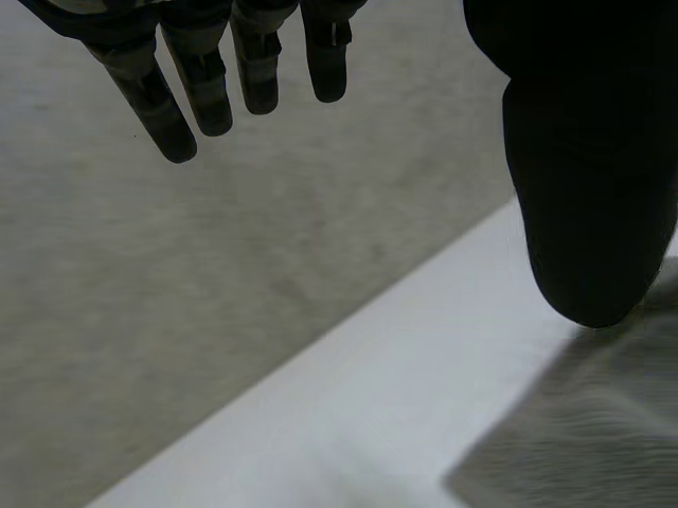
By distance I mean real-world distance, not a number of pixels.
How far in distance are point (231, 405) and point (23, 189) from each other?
406 millimetres

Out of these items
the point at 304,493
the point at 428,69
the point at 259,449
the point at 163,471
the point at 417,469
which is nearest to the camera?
the point at 417,469

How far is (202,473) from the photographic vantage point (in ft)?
1.544

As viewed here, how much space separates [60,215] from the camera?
1.809 feet

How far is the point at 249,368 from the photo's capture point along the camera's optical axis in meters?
0.649

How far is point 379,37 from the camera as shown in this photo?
0.783m

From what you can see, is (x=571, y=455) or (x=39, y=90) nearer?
(x=571, y=455)

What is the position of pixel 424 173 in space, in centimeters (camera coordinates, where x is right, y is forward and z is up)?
(16.4, 81.0, 16.5)

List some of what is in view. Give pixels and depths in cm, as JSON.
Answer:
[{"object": "towel", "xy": [599, 424], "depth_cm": 26.8}]

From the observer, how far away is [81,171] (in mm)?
563

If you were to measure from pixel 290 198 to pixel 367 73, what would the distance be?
0.944 ft

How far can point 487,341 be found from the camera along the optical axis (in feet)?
1.417

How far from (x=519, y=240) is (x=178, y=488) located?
58.4 cm

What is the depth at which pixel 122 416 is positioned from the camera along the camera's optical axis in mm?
573

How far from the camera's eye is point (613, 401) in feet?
0.914

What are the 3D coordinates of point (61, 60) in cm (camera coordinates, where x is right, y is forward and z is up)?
(-37.7, 55.8, 26.7)

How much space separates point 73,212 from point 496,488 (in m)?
0.585

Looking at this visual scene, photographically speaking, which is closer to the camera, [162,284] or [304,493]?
[304,493]
